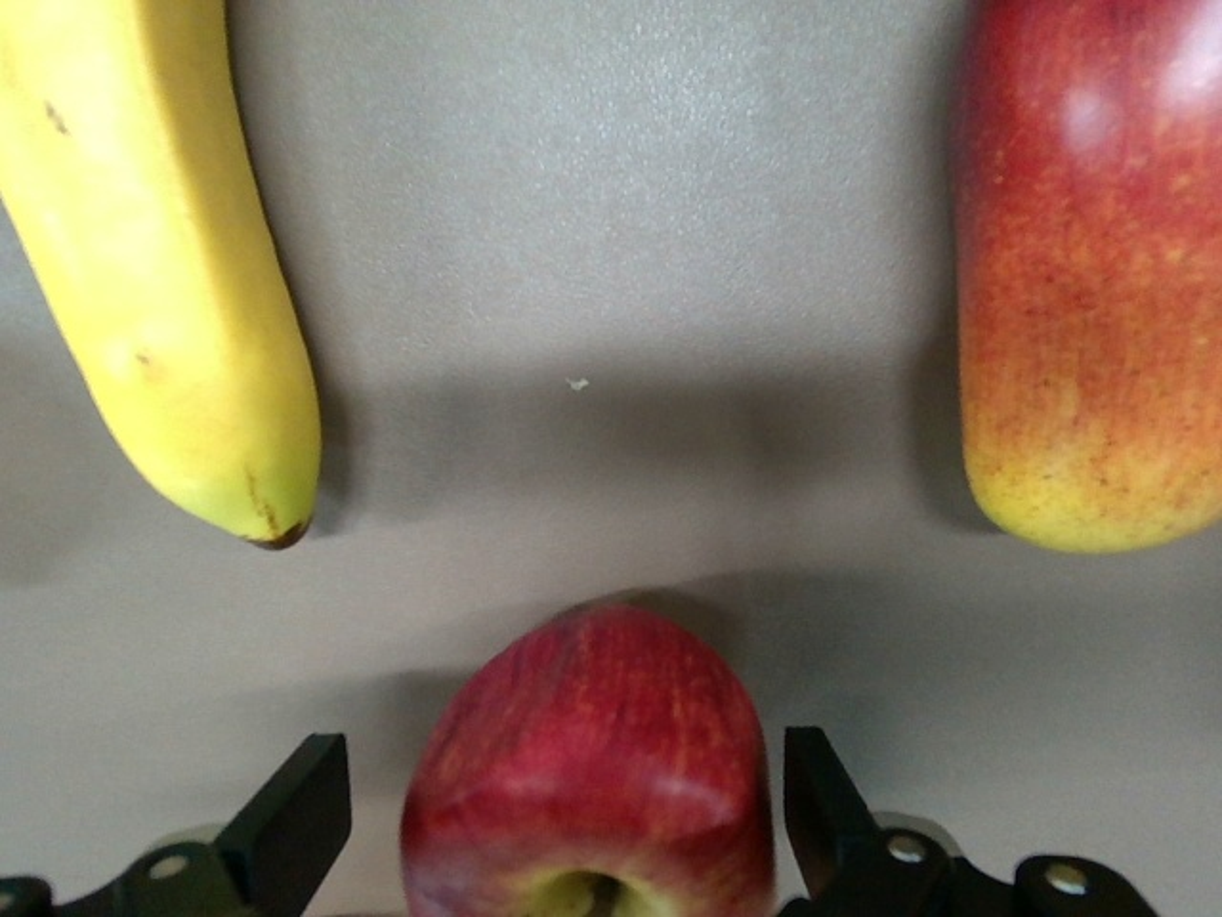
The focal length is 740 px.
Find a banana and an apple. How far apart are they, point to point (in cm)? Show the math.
Banana: pixel (128, 191), depth ≈ 12.0 cm
Apple: pixel (592, 774), depth ≈ 11.3 cm
Offset across the image ≈ 11.9 cm
Depth offset = 12.0 − 11.3 = 0.7 cm
Total distance = √(offset across the image² + depth offset²) = √(11.9² + 0.7²) = 11.9 cm
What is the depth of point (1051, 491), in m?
0.118
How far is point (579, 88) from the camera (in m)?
0.141
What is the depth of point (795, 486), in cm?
15.8
